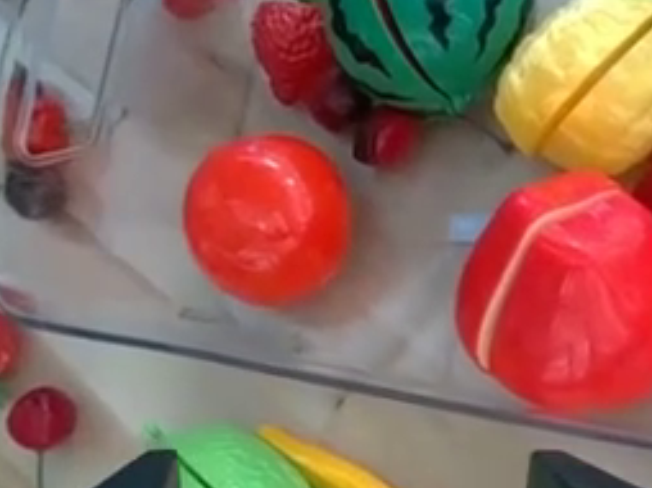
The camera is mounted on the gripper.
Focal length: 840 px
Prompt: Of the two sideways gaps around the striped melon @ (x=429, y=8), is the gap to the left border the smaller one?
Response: no

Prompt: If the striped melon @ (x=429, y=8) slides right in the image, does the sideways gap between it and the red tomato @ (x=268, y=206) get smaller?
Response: no

